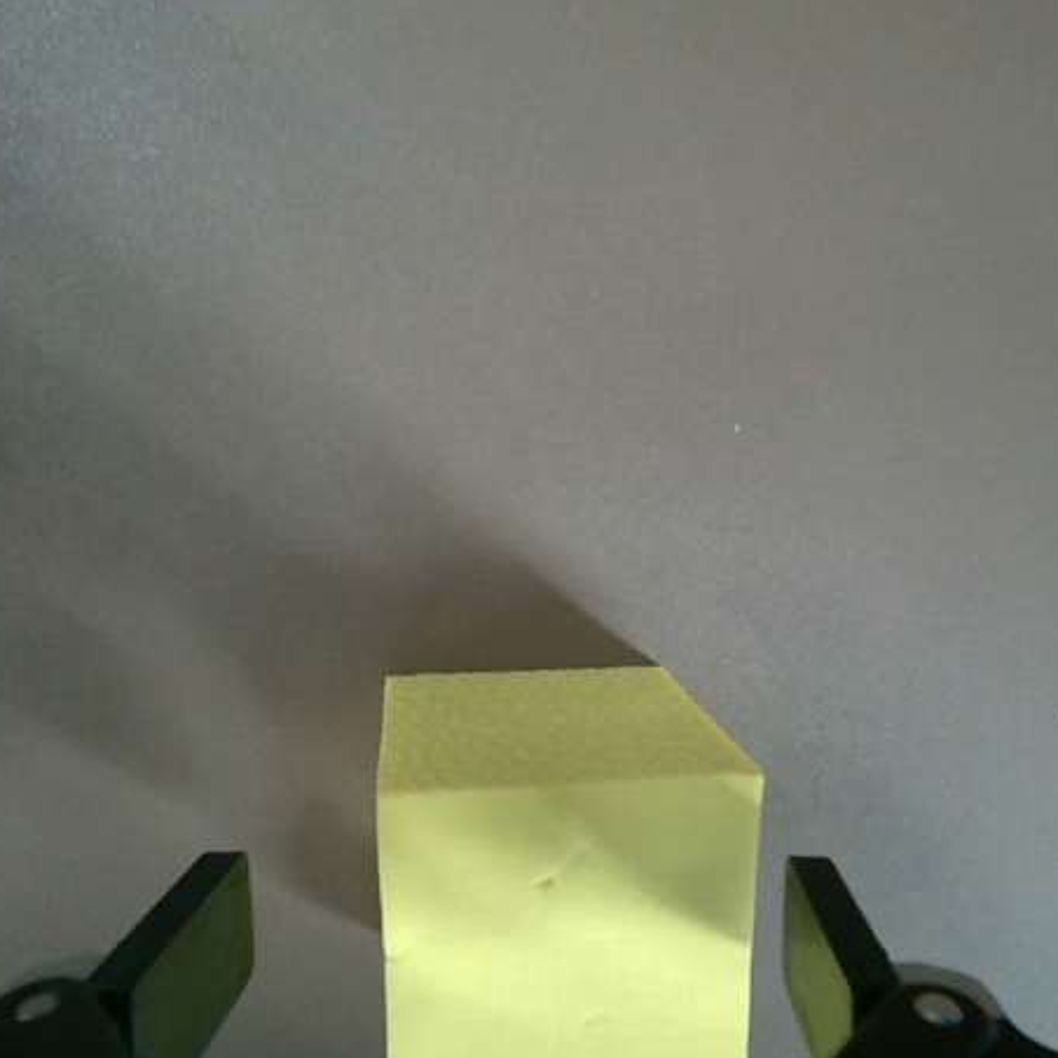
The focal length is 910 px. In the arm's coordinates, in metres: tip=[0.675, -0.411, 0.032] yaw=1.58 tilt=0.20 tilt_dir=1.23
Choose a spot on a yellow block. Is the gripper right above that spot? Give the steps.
Yellow block: pixel (565, 895)
Going straight down, the gripper lands at: (516, 907)
Error right in the image ~ 0.004 m
Error up in the image ~ 0.015 m
Image right, in the arm's axes = (cos(yaw), sin(yaw)) = (cos(1.58), sin(1.58)) = (-0.009, 1.000)
Image up, in the arm's axes = (-sin(yaw), cos(yaw)) = (-1.000, -0.009)
Move = error right * image right + error up * image up = 0.004 * (-0.009, 1.000) + 0.015 * (-1.000, -0.009) = (-0.015, 0.004) m
Goal = tip + move = (0.675, -0.411) + (-0.015, 0.004) = (0.660, -0.407) m
Length of the move = sqrt((-0.015)**2 + 0.004**2) = 0.016 m
Lined up (within 0.02 m)? 0.016 < 0.02, so yes
